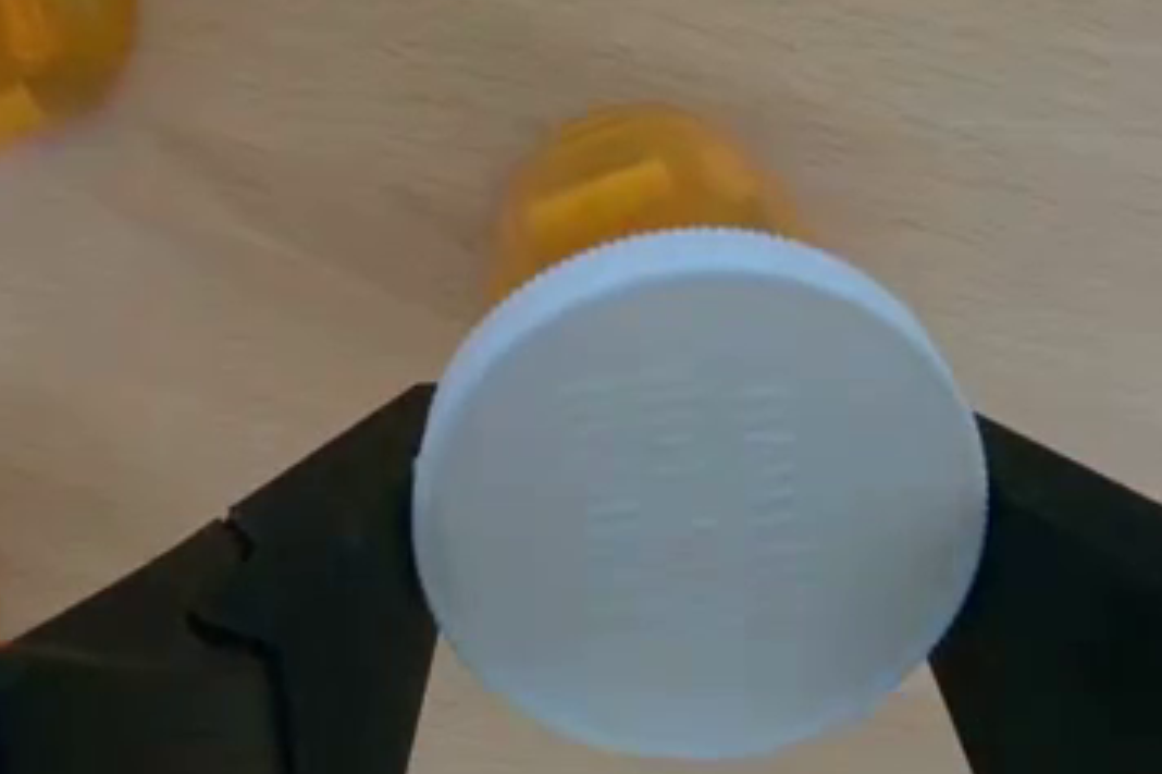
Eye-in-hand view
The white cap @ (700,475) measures 4.3 cm across.
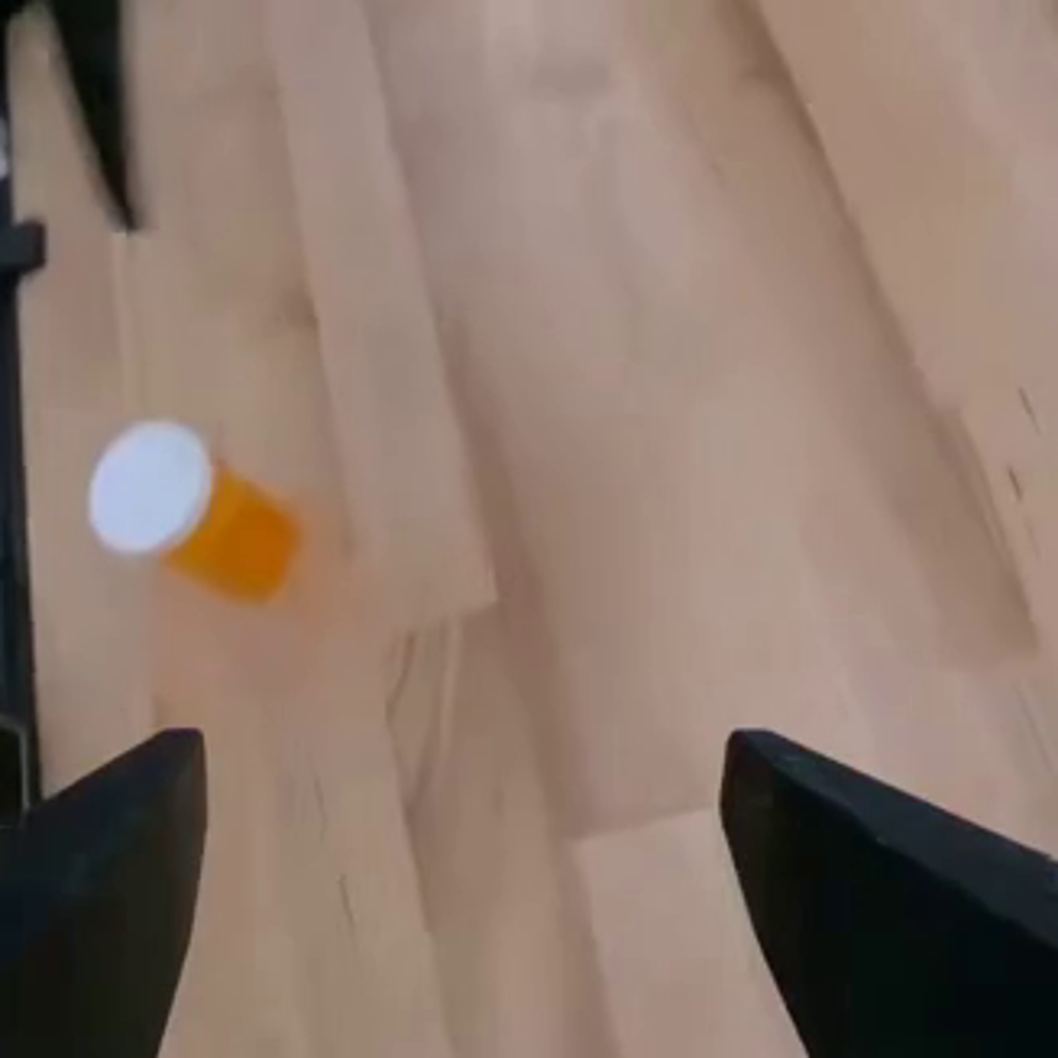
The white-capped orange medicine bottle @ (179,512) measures 3.8 cm across.
